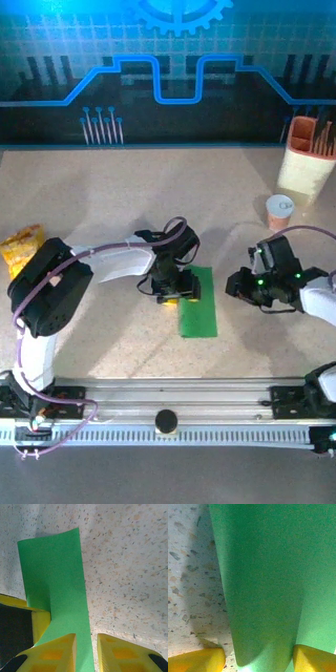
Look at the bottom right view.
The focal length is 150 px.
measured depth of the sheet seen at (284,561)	69 millimeters
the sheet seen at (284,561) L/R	right
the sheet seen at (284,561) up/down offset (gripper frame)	up by 56 millimeters
